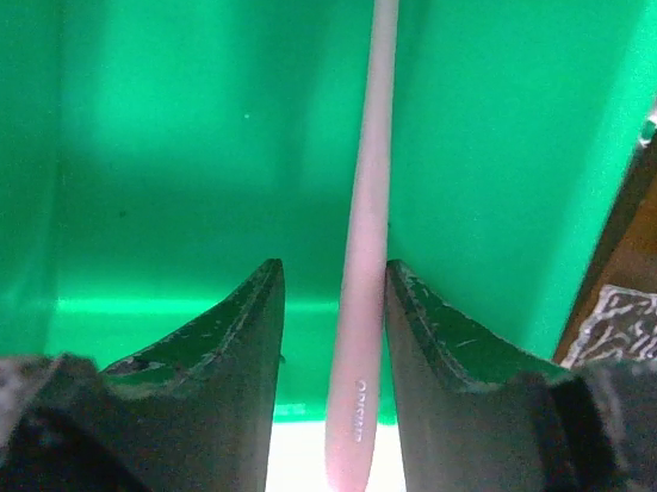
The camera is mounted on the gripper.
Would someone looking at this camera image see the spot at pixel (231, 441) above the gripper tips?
no

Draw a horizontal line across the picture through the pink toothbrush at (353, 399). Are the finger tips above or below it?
above

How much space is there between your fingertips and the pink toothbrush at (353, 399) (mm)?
37

